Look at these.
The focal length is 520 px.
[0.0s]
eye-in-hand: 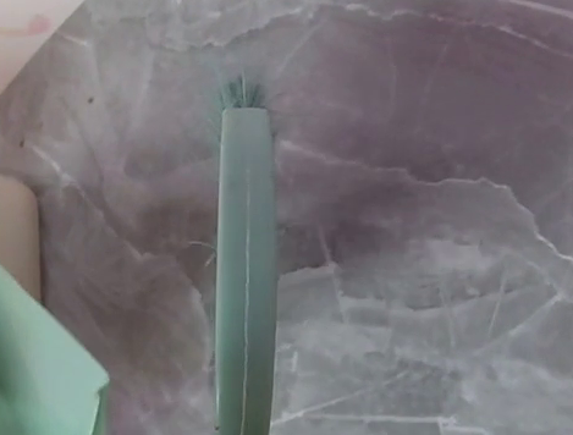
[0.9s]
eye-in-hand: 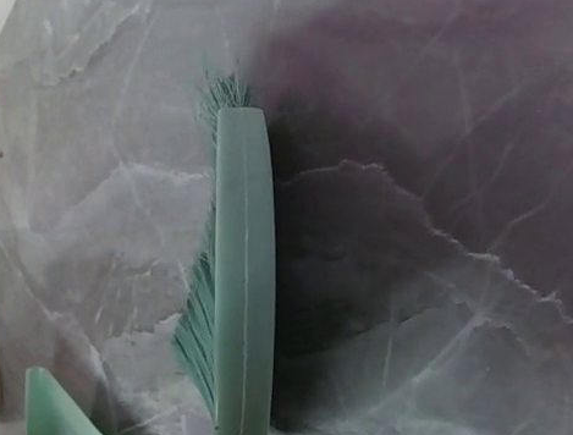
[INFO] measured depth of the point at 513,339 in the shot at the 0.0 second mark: 196 millimeters.
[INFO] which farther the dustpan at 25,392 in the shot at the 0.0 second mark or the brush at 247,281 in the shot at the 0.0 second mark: The dustpan.
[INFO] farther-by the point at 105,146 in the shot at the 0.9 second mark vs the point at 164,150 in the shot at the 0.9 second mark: 38 millimeters.
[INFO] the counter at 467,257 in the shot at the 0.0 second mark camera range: 215 millimeters.
